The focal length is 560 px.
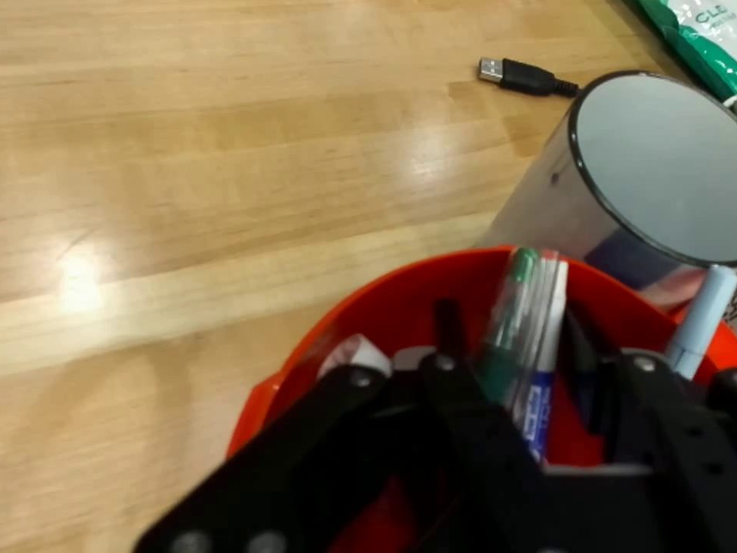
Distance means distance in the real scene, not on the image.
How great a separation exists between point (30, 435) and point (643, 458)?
18.4cm

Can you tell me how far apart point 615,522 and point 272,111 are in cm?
22.9

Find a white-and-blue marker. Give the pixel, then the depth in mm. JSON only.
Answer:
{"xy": [543, 361], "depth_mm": 147}

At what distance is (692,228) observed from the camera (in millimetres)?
156

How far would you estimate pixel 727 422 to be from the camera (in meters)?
0.107

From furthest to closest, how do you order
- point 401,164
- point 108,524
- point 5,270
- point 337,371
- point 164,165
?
point 401,164 > point 164,165 > point 5,270 > point 108,524 > point 337,371

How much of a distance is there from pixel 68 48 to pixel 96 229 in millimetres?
93

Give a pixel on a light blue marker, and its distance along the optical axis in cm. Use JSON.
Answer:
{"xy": [704, 315], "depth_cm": 13.9}

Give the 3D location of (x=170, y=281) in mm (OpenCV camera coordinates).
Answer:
(-75, 2, 220)

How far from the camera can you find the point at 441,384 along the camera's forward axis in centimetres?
11.6

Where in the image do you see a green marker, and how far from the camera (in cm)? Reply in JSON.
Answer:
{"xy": [511, 315], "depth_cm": 15.1}

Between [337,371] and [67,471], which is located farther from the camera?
[67,471]

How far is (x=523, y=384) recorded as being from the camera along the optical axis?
0.145m

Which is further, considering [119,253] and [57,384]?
[119,253]

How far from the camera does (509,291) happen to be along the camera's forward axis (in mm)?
155

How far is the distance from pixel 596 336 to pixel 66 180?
0.205m

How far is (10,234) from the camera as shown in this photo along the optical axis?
0.715 ft

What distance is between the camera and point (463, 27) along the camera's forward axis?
0.315 meters

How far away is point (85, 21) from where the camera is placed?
26.7 centimetres

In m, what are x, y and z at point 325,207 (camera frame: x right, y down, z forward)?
(-0.018, -0.030, 0.247)
